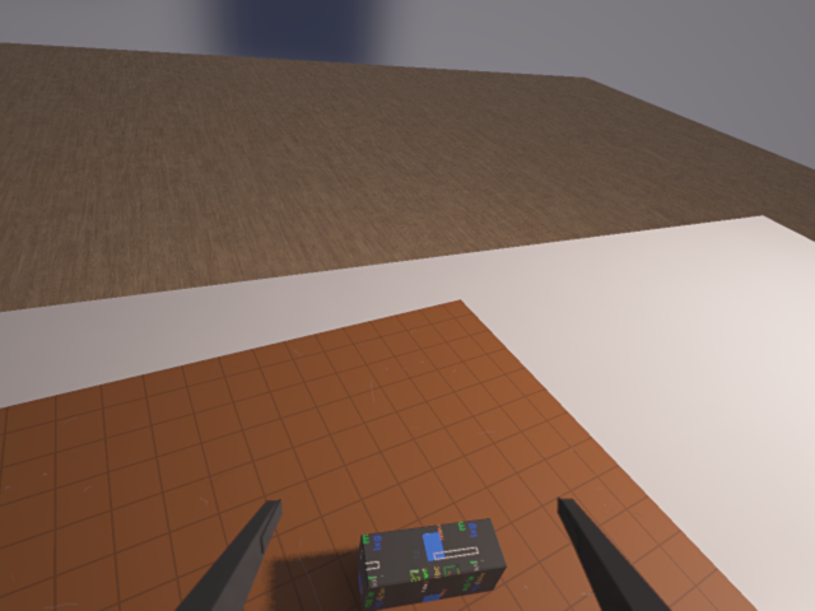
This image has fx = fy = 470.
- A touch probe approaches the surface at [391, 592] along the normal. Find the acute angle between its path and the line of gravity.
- 90 degrees
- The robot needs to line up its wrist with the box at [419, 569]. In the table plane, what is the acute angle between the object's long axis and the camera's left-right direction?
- 11 degrees
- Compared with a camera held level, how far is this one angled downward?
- 37 degrees
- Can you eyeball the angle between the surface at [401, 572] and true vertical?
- 90 degrees
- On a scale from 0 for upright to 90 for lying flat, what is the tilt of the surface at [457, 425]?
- 90 degrees
